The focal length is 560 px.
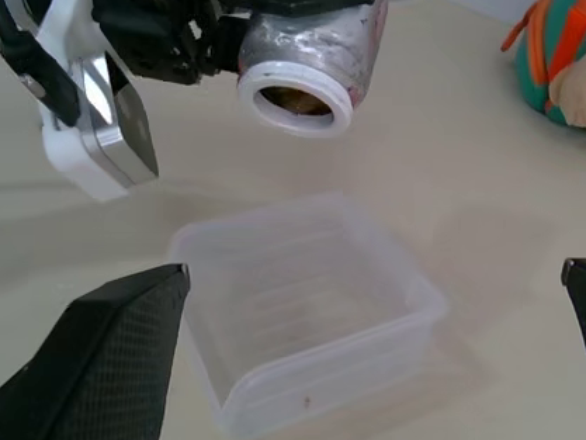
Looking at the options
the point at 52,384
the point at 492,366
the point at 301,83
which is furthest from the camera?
the point at 492,366

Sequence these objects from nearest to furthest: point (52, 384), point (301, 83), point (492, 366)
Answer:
point (52, 384)
point (301, 83)
point (492, 366)

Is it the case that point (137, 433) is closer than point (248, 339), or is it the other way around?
point (137, 433)

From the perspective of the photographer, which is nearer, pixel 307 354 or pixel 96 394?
pixel 96 394

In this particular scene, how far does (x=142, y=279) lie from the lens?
0.298 feet

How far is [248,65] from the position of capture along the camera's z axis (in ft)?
0.692

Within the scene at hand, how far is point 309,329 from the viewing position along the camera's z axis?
274 mm

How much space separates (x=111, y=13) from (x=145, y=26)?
1.3 cm

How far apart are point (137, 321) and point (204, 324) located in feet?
0.653

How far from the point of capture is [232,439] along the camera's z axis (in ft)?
0.729

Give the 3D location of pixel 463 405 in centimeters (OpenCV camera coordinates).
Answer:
(7.6, 8.3, 23.9)

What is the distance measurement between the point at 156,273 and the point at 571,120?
0.418 meters

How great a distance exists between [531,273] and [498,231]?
44 mm

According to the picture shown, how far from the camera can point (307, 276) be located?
30.4cm

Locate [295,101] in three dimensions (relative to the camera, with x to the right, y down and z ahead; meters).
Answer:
(0.002, -0.047, 0.225)

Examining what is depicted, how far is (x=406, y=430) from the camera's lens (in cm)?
22.8

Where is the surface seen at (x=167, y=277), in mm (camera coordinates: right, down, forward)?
(-20, 9, 93)

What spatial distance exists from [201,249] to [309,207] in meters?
0.059

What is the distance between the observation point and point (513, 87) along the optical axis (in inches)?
21.62

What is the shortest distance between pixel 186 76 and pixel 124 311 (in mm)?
169

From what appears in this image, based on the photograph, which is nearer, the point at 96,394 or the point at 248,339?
the point at 96,394

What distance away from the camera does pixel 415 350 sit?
0.239 metres

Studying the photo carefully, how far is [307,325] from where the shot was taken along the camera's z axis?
0.276m
